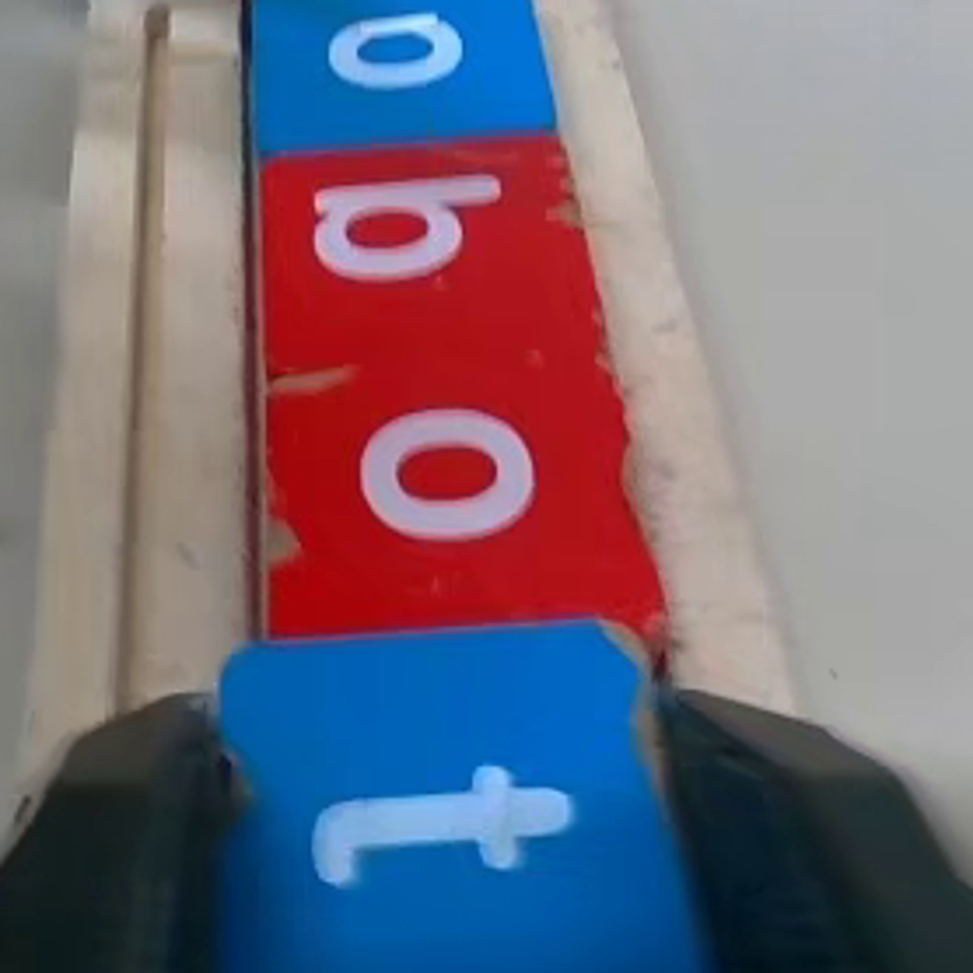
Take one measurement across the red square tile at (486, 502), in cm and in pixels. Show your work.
Real span ~ 2.9 cm
Edge pixels: (267, 502), (628, 502)
Span in the image = 628 - 267 = 361 px
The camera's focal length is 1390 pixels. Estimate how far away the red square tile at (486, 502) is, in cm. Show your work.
Depth = focal length * real span / span in the image = 1390 * 2.9 / 361 = 11.2 cm
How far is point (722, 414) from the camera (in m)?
0.129
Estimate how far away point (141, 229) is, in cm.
14.2
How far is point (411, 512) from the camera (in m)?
0.112
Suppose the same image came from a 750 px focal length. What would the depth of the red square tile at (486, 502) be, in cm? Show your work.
Depth = focal length * real span / span in the image = 750 * 2.9 / 361 = 6.0 cm
